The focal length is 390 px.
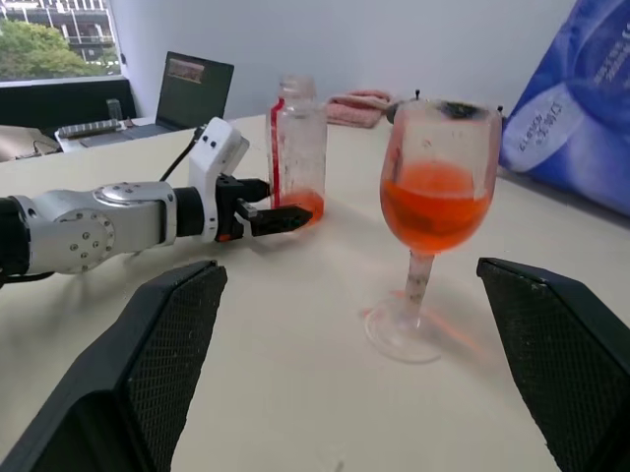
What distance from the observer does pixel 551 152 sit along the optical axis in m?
0.50

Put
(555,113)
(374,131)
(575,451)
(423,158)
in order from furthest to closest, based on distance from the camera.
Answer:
(374,131) → (555,113) → (423,158) → (575,451)

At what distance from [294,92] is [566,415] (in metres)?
0.34

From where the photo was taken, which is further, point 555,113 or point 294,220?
point 555,113

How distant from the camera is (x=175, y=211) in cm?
34.2

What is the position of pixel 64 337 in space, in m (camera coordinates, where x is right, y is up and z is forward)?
(-0.189, -0.076, 0.292)

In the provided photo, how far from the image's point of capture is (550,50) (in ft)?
1.66

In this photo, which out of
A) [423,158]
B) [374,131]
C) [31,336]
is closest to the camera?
[423,158]

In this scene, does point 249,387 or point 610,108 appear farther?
point 610,108

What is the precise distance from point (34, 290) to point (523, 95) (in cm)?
61.7

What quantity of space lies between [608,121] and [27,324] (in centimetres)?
62.8

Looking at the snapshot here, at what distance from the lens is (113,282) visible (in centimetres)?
34.9

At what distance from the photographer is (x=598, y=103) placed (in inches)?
18.10

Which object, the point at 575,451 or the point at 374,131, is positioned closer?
the point at 575,451

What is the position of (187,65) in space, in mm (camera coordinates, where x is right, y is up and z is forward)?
(-328, 453, 1009)

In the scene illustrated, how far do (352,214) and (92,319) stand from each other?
0.948ft

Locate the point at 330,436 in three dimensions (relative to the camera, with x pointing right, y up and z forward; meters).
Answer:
(0.011, -0.118, 0.229)

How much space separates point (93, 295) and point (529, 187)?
55.8cm

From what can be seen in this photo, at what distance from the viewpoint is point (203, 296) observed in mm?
90

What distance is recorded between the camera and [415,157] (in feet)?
0.73

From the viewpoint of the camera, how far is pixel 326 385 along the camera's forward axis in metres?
0.26

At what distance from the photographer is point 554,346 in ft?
0.24
